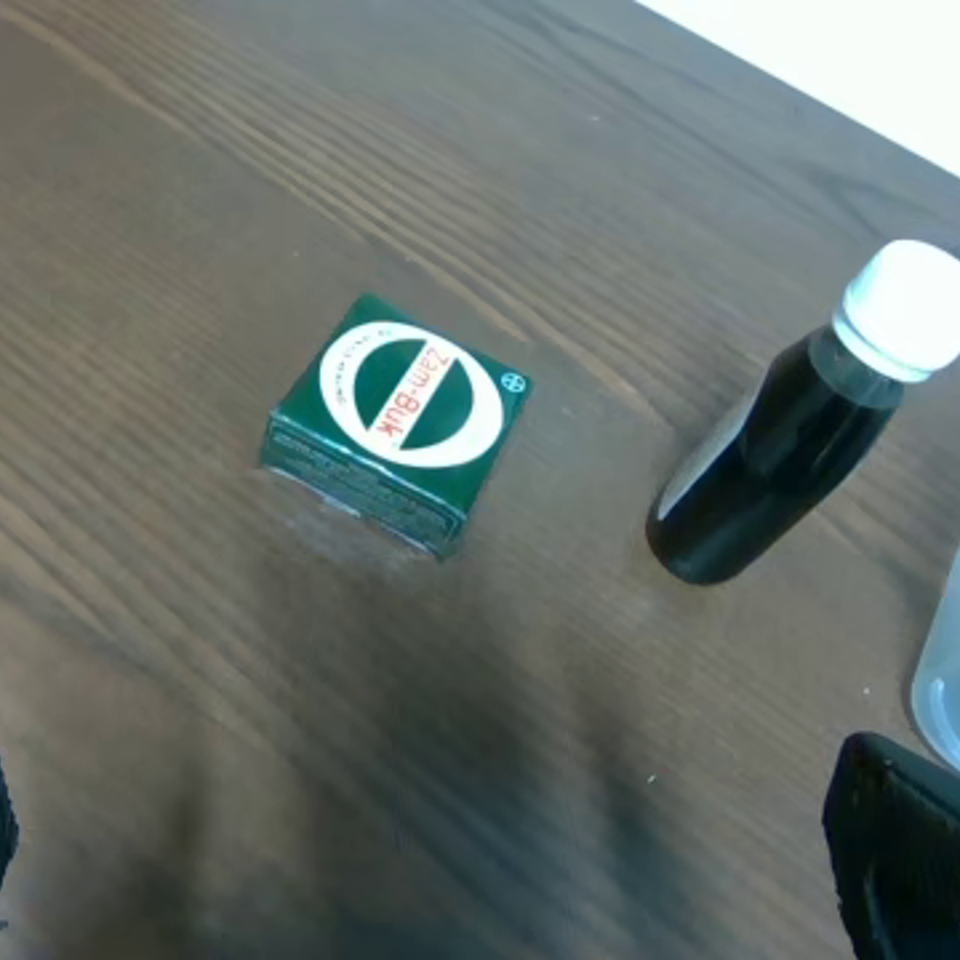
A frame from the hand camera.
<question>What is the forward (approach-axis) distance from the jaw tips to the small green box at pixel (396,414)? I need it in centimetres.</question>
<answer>Looks like 16 cm.</answer>
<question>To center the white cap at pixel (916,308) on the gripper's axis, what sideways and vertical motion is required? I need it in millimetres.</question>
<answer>Aligning the claw with the white cap at pixel (916,308) in the gripper's own frame takes 122 mm right and 20 mm up.</answer>
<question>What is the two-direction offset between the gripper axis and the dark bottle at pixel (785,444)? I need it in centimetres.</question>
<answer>To center the dark bottle at pixel (785,444) on the tool axis, the gripper moves 10 cm right and 2 cm down.</answer>
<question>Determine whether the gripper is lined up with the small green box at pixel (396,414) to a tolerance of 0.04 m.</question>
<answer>Yes.</answer>
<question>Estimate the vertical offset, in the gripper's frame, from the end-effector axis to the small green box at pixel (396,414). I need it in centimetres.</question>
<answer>The gripper's vertical error to the small green box at pixel (396,414), expressed in its own frame, is 2 cm down.</answer>
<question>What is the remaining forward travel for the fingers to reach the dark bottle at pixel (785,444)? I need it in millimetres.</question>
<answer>144 mm.</answer>
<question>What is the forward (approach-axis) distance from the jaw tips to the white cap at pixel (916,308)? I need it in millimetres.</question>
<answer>The white cap at pixel (916,308) is 129 mm ahead.</answer>
